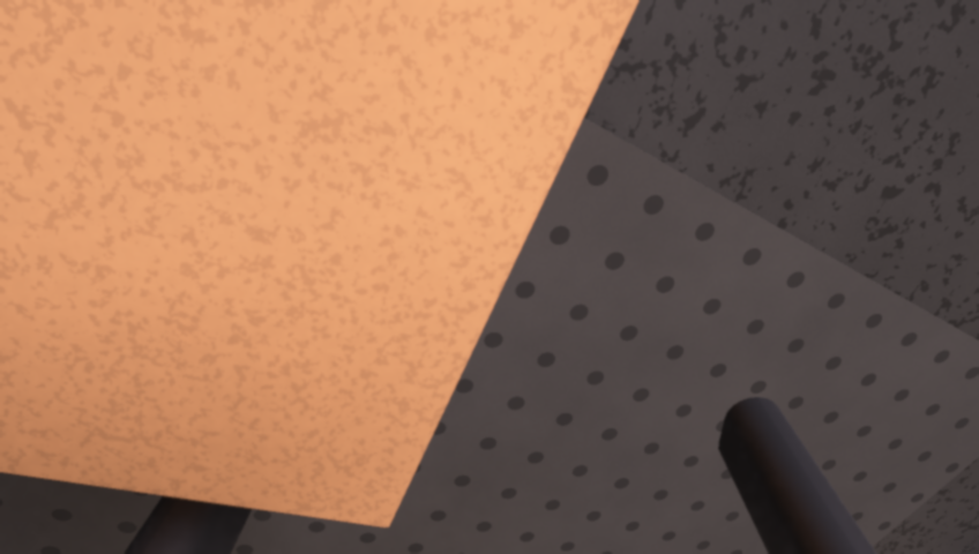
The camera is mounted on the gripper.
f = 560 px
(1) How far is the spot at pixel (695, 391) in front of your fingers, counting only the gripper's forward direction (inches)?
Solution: 3.0 in
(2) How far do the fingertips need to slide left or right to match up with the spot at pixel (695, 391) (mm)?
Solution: Right: 70 mm
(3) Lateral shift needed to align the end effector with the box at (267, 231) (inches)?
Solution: Left: 0.8 in
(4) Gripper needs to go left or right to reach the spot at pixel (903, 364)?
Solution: Right
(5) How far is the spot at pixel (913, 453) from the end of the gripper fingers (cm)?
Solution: 21.9 cm
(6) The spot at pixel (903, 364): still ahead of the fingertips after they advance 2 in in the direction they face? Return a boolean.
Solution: True
